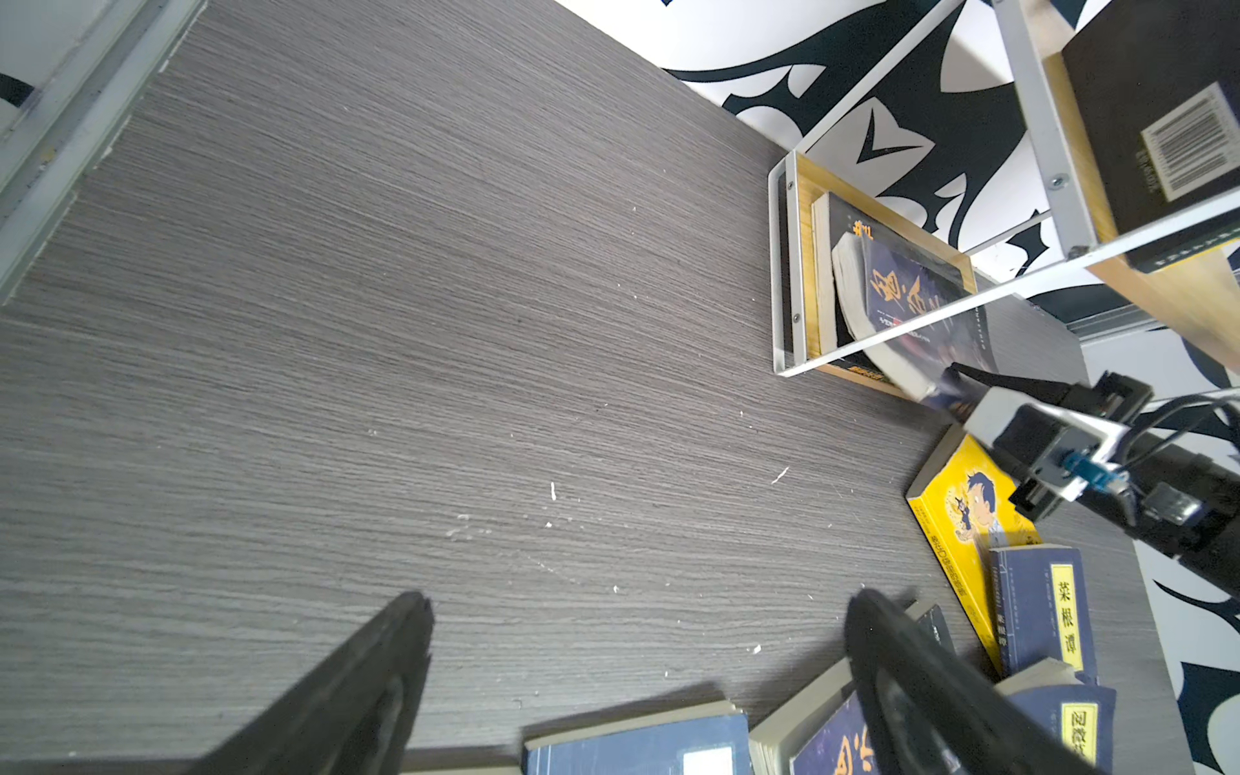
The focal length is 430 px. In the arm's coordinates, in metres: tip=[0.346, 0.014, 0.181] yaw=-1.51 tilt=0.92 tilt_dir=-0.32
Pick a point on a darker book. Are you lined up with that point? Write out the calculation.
Darker book: pixel (892, 228)
Spot straight below the gripper: (495, 576)
Gap right in the picture ≈ 0.332 m
Gap up in the picture ≈ 0.283 m
Picture right, in the arm's axes = (cos(yaw), sin(yaw)) = (cos(-1.51), sin(-1.51)) = (0.061, -0.998)
Picture up, in the arm's axes = (-sin(yaw), cos(yaw)) = (0.998, 0.061)
Move = gap right · picture right + gap up · picture up = 0.332 · (0.061, -0.998) + 0.283 · (0.998, 0.061) = (0.303, -0.314) m
New position = tip + move = (0.346, 0.014) + (0.303, -0.314) = (0.649, -0.300) m
Length of the move = √(0.303² + (-0.314)²) = 0.436 m
Lined up (within 0.02 m)? 0.436 ≥ 0.02, so no
